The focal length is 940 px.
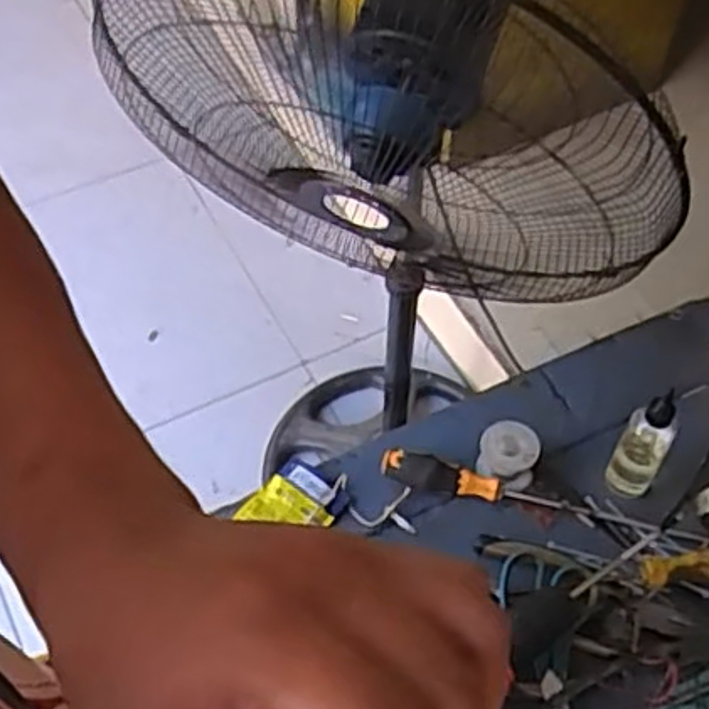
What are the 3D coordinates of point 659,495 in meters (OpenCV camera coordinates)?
(0.272, 0.126, 0.828)

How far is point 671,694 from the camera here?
718 millimetres

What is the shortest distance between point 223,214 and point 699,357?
115.9 centimetres

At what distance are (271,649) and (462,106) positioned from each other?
66.8 cm

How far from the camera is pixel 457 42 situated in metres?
0.73

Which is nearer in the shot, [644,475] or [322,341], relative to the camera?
[644,475]

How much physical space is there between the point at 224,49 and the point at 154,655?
2.256 ft

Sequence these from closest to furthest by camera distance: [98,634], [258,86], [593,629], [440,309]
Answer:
[98,634] → [593,629] → [258,86] → [440,309]

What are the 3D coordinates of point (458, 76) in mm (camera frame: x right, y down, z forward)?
(83, -219, 764)

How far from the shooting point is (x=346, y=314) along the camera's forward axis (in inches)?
69.70

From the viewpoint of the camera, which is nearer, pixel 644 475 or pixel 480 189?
pixel 644 475

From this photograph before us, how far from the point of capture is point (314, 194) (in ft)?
2.63

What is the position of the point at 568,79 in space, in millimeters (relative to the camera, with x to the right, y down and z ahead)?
(162, -207, 725)

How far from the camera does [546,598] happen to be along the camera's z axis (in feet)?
2.39

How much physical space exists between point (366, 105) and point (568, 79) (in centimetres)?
17.3

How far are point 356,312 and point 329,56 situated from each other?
971 mm

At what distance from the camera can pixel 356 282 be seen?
176.2 cm

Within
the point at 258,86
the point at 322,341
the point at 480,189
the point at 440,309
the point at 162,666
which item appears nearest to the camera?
the point at 162,666

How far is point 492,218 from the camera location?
975mm

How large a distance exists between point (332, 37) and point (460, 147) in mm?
162

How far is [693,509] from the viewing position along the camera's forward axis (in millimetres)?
798

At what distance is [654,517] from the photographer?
0.80m

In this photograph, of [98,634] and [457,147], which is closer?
[98,634]
